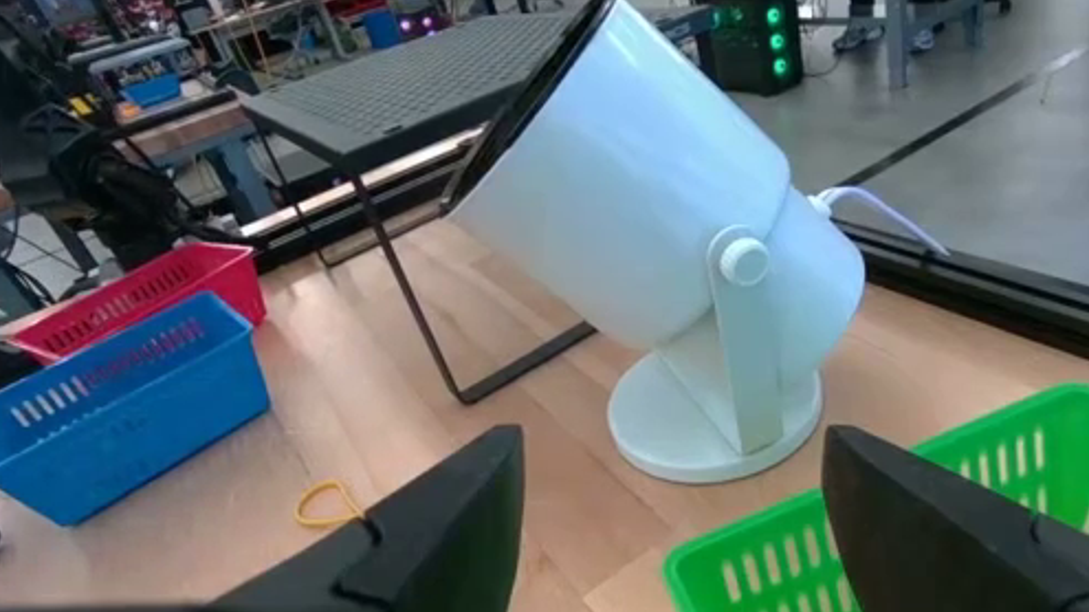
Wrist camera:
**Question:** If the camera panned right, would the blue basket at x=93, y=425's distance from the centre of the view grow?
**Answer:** Yes

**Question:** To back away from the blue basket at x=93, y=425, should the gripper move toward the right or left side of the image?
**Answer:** Right

